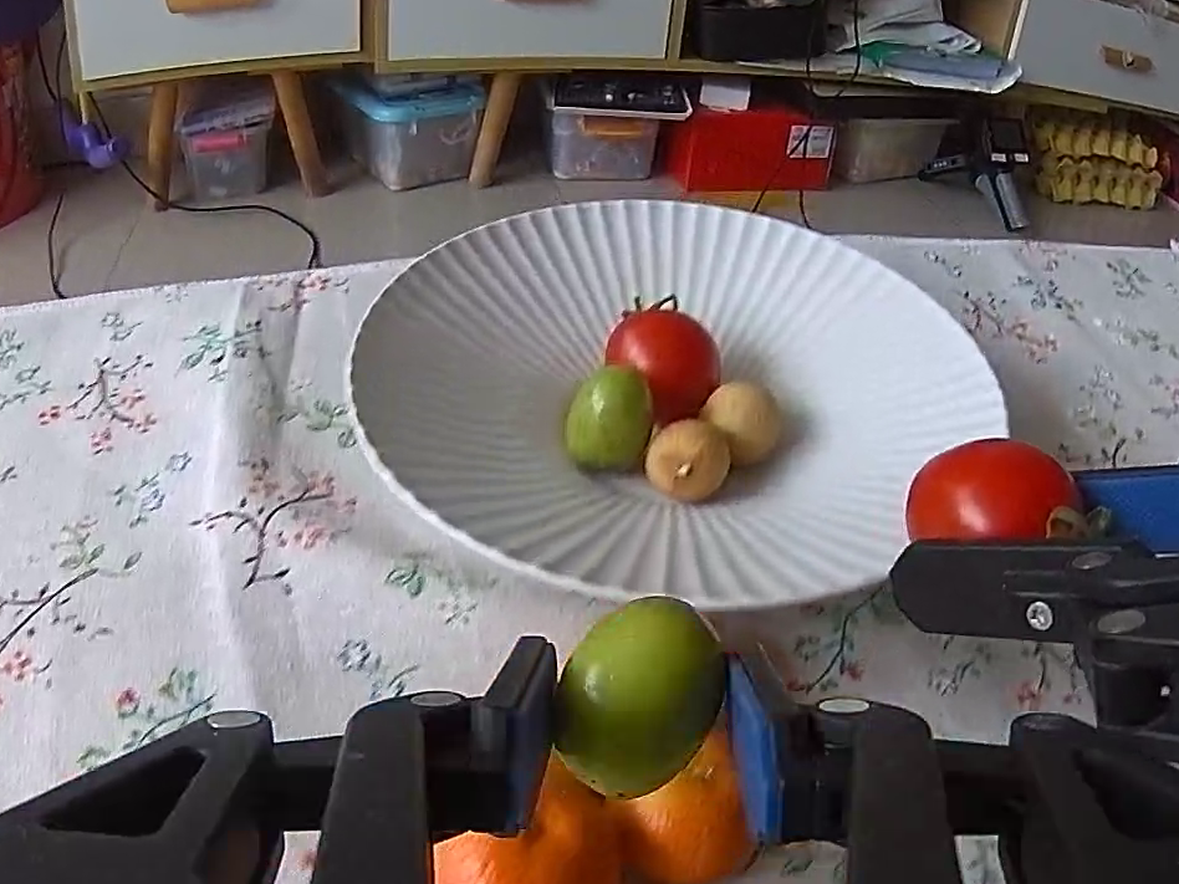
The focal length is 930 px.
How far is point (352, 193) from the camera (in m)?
1.170
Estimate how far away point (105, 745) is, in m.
0.207
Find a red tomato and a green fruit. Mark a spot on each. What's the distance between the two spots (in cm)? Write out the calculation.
Red tomato: pixel (663, 358), depth ≈ 30.4 cm
Green fruit: pixel (607, 414), depth ≈ 28.3 cm
Offset across the image ≈ 2.6 cm
Depth offset = 30.4 - 28.3 = 2.1 cm
Total distance = √(offset across the image² + depth offset²) = √(2.6² + 2.1²) = 3.3 cm
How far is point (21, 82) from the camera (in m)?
1.003
